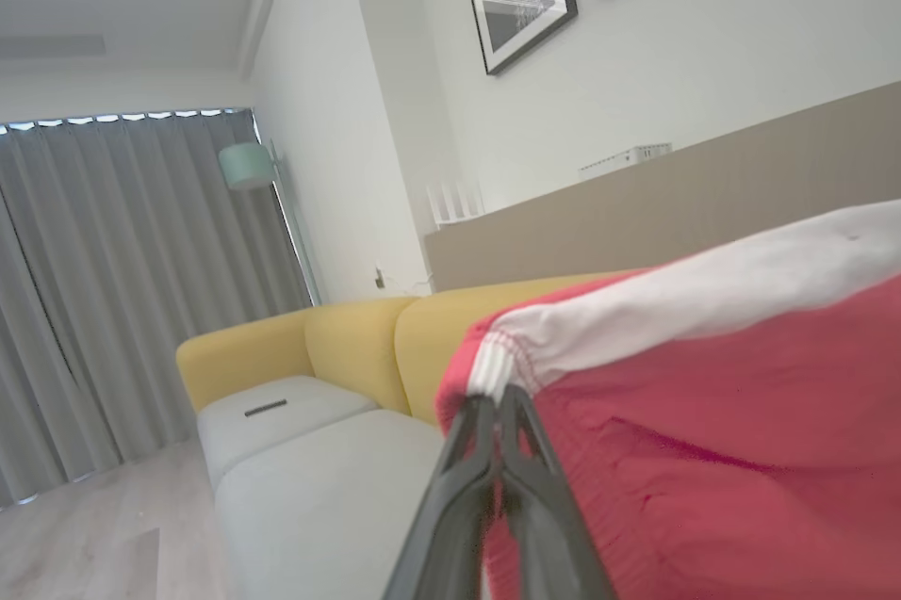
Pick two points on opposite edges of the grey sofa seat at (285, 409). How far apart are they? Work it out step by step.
True size: about 52.7 cm
Edge pixels: (204, 450), (333, 385)
Size in pixels = sqrt((333 - 204)^2 + (450 - 385)^2) = 144 px
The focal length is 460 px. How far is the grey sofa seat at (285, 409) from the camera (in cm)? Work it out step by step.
Depth = focal length * true size / size in pixels = 460 * 52.7 / 144 = 168.3 cm
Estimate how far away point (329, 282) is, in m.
2.944
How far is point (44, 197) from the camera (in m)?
2.555
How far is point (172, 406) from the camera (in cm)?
300.3
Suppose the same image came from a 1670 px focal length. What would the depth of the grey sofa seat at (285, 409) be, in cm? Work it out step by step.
Depth = focal length * true size / size in pixels = 1670 * 52.7 / 144 = 611.2 cm
